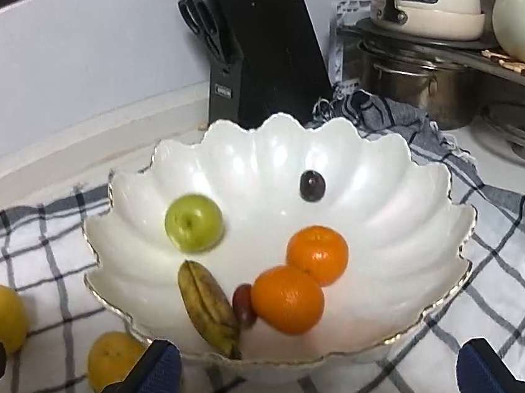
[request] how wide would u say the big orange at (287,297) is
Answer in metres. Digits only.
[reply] 0.05
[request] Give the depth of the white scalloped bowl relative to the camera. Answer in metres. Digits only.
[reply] 0.33
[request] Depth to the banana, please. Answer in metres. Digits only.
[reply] 0.23
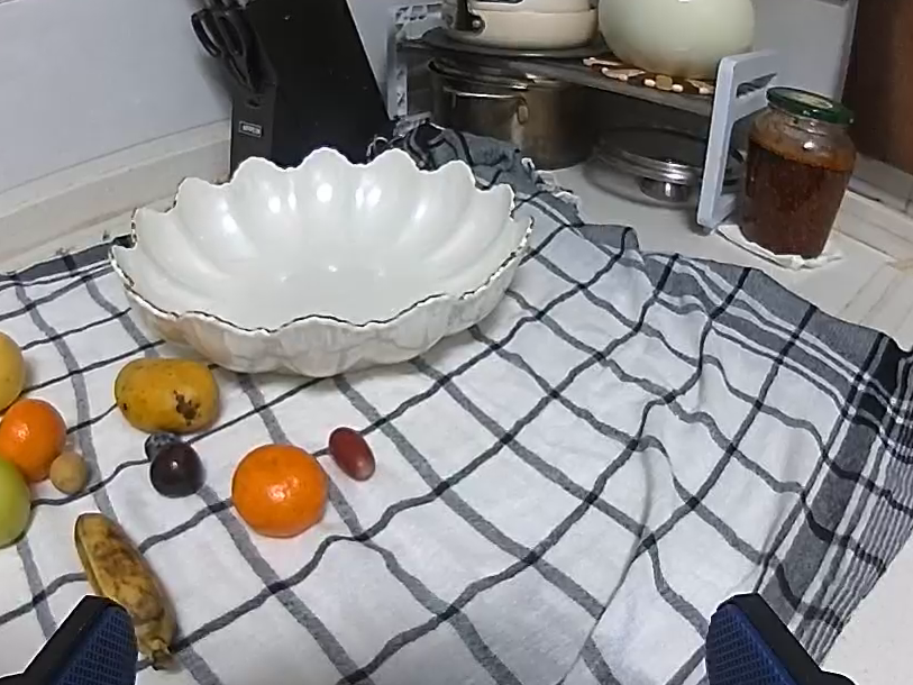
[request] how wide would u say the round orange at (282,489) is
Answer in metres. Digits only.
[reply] 0.05
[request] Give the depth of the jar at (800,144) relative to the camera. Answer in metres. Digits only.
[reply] 0.51
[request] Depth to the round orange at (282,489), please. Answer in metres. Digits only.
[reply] 0.31
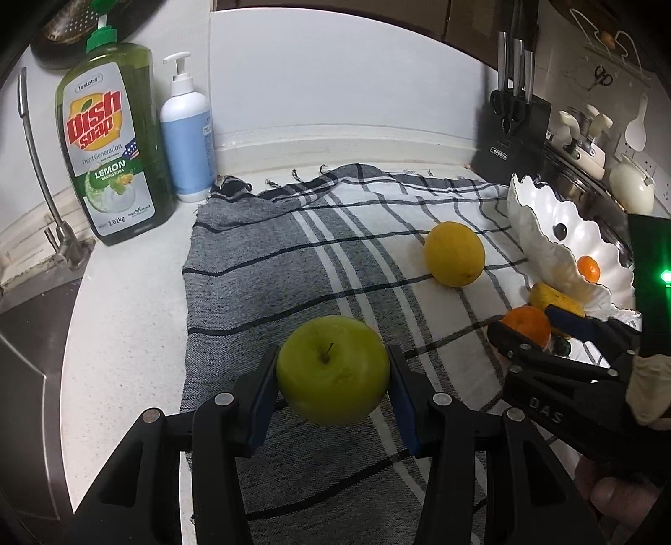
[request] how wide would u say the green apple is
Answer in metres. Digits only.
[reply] 0.04
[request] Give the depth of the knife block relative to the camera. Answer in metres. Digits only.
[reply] 0.39
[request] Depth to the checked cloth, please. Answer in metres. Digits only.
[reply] 0.22
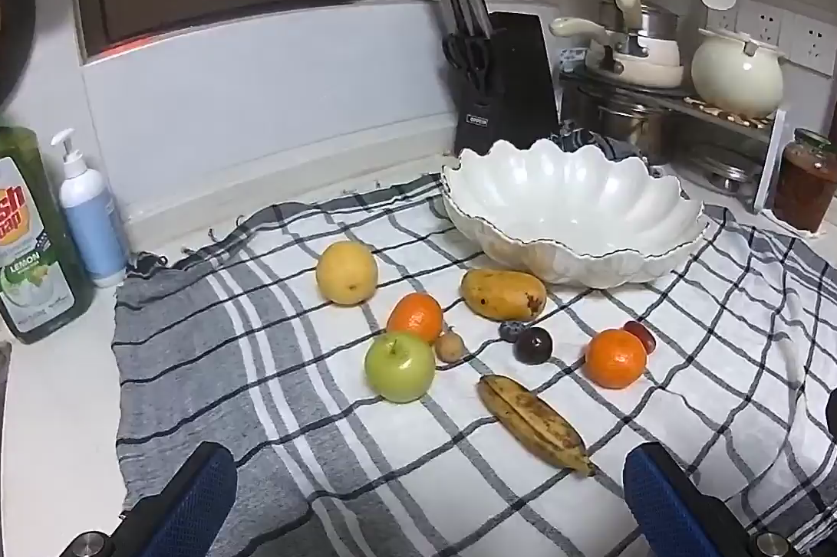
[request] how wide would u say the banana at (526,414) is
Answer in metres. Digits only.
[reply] 0.03
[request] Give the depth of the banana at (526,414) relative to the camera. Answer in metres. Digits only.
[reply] 0.29
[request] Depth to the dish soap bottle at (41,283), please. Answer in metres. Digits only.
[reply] 0.36
